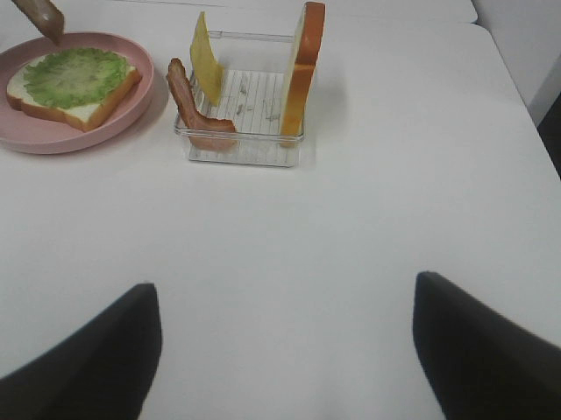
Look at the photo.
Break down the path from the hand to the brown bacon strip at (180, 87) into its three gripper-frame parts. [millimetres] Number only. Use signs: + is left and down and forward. [93, -15, 351]
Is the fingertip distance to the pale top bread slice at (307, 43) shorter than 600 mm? yes
